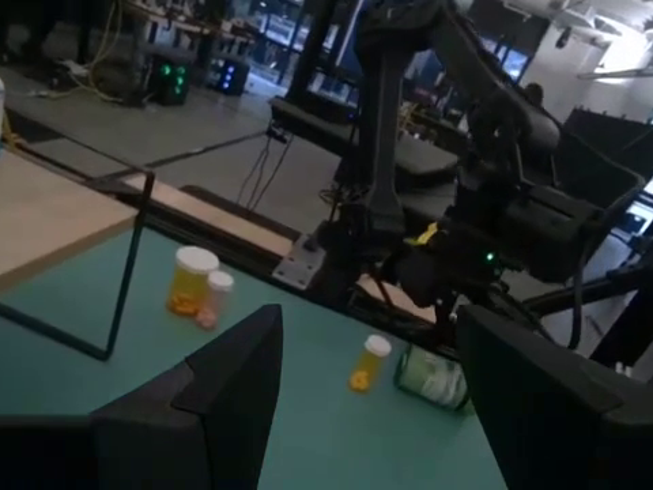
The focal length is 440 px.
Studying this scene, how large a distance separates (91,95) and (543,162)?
4.186 meters

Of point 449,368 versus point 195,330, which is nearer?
point 195,330

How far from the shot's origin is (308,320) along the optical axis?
1.822 feet

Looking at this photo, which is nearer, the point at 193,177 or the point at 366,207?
the point at 366,207

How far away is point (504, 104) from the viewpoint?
407 mm

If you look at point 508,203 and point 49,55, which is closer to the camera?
point 508,203

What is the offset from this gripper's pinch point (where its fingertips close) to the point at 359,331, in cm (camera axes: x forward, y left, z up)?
(46.6, -3.3, -9.3)

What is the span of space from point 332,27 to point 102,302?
896 millimetres

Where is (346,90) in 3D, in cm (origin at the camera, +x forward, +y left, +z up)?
(110.9, -5.0, 38.8)

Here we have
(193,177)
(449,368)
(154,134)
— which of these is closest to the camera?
(449,368)

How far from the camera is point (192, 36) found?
13.579 ft

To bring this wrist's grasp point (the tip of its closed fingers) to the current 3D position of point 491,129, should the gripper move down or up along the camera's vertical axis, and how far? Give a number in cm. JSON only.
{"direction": "up", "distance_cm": 12.6}

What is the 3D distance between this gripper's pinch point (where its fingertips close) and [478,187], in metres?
0.344

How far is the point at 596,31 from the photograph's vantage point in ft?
11.723

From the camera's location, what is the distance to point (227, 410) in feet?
0.224

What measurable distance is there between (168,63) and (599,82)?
148.32 inches

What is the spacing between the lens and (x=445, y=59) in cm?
47.2

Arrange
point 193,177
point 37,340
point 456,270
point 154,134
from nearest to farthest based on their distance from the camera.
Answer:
point 37,340 → point 456,270 → point 193,177 → point 154,134

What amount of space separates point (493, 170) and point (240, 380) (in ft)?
1.245

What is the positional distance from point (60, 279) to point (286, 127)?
2.602 ft

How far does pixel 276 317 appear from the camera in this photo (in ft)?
0.322

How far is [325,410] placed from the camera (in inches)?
16.99

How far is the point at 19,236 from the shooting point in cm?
25.9

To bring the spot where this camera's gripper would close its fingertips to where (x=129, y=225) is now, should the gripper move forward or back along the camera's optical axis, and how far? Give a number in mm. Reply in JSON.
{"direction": "forward", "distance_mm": 221}

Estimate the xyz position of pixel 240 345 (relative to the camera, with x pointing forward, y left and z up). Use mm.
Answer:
(82, 16, -19)

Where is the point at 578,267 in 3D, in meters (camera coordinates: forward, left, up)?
(0.391, -0.226, -0.020)

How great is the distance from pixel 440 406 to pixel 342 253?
0.222 m
